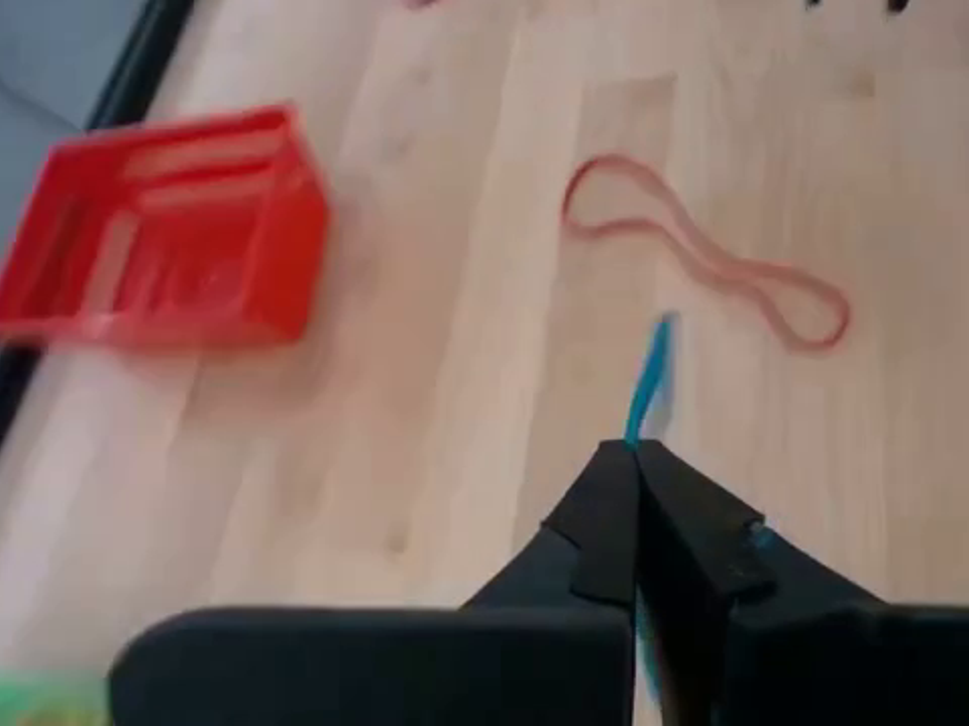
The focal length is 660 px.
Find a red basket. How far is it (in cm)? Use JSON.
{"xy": [168, 245], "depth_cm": 37.3}
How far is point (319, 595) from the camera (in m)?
0.275
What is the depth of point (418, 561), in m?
0.270
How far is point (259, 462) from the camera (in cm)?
30.8
